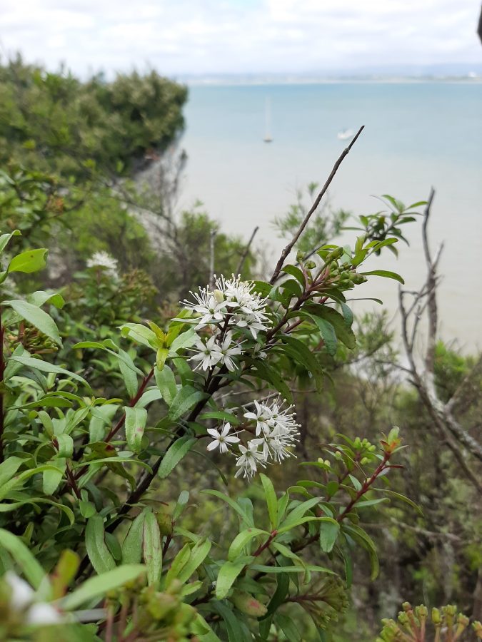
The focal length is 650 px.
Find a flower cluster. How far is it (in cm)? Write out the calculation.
Position in the image: (226, 321)
Edge pixels: (206, 370), (241, 280)
Span in pixels = sqrt((241 - 206)^2 + (370 - 280)^2) = 97 px
Physical span: about 6.5 cm
Distance from the camera = focal length * physical span / span in pixels = 650 * 6.5 / 97 = 43.6 cm
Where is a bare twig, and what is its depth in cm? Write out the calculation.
Position in the image: (313, 207)
Edge pixels: (270, 282), (363, 125)
Span in pixels = sqrt((363 - 270)^2 + (282 - 125)^2) = 182 px
Physical span: about 12.8 cm
Distance from the camera = focal length * physical span / span in pixels = 650 * 12.8 / 182 = 45.7 cm
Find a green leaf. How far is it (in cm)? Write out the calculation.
Position in the image: (101, 586)
Edge pixels: (61, 605), (144, 566)
Span in pixels = sqrt((144 - 61)^2 + (605 - 566)^2) = 92 px
Physical span: about 3.7 cm
Distance from the camera = focal length * physical span / span in pixels = 650 * 3.7 / 92 = 26.1 cm
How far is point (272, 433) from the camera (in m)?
0.467
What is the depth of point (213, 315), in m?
0.436
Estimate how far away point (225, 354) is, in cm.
43.4
